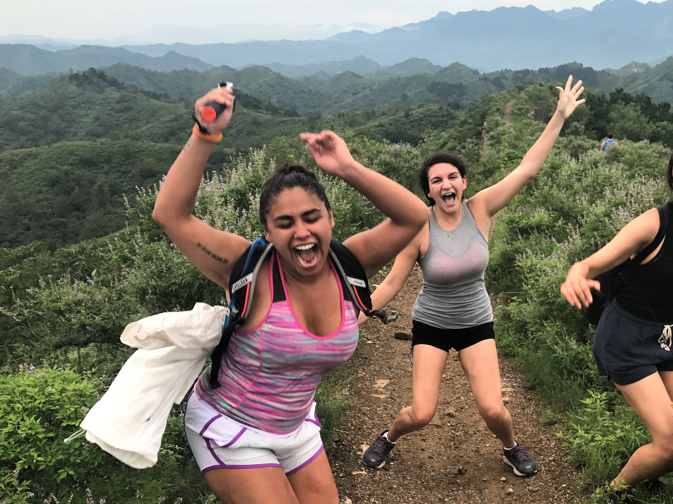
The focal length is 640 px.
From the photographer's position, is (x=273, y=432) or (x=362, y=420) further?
(x=362, y=420)

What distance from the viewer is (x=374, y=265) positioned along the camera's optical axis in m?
2.79

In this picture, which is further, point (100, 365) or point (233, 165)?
point (233, 165)

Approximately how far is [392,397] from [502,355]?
5.13ft

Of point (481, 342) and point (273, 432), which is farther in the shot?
point (481, 342)

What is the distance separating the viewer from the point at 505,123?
38099mm

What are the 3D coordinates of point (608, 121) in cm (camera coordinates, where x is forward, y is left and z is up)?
(5126, -2197, 1054)

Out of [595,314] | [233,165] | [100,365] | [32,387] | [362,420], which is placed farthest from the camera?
[233,165]

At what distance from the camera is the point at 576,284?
2.99 metres

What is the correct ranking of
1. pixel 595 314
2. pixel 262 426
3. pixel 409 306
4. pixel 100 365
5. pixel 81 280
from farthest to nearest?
pixel 409 306
pixel 81 280
pixel 100 365
pixel 595 314
pixel 262 426

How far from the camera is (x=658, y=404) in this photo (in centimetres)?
330

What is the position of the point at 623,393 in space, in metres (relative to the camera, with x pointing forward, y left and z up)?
(3.49, -1.64, -0.81)

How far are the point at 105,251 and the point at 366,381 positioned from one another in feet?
11.4

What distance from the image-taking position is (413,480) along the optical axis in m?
4.65

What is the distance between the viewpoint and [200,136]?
7.73 ft

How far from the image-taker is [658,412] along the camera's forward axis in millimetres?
3286

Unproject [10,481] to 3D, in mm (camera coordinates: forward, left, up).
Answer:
(2736, 1351, -960)

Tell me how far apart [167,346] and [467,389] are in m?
4.50

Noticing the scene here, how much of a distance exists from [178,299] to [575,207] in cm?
679

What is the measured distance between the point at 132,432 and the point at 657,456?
273 centimetres

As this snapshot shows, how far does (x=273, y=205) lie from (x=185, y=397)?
100cm

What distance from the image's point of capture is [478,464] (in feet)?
15.9

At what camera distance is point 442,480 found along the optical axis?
4641 millimetres
